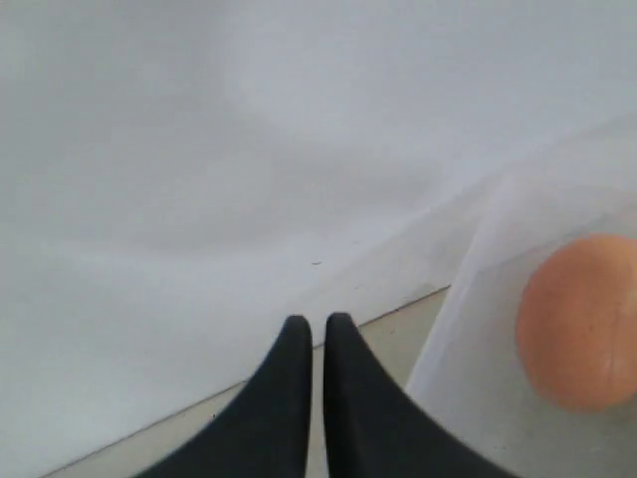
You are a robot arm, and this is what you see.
1. What depth would a depth sensor at the camera report for the surface at (218, 204)? Round it. Don't use digits.
eighteen centimetres
2. Kindly provide the distance between the surface at (217, 88) and the surface at (56, 379). Round it. Don't use digits.
twenty-two centimetres
3. Can you measure the surface at (150, 183) to the surface at (276, 200)? Round it. Don't use digits.
five centimetres
4. For the log: distance between the surface at (218, 204) and the surface at (137, 303)? Round it. Don't use digits.
eight centimetres
5. I want to know how far the surface at (276, 200) is from the camera. Round it. Don't use digits.
nineteen centimetres
6. Is the surface at (526, 76) in excess of 20 centimetres from the lens? Reply YES or NO.
NO
7. Depth of the surface at (56, 379) from the viewer? Round it. Don't use digits.
twenty-eight centimetres
8. Let me know the depth of the surface at (217, 88). Round it. Don't use digits.
fourteen centimetres
